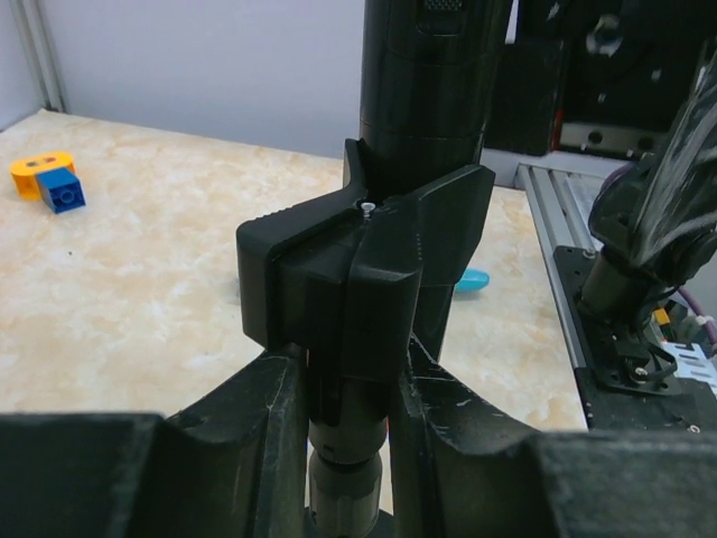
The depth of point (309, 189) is 60.4 centimeters.
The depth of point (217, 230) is 51.5 centimeters.
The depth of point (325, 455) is 12.9 centimeters.
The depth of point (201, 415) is 7.5 centimeters.
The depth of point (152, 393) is 35.0 centimeters.
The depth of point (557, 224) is 60.2 centimeters.
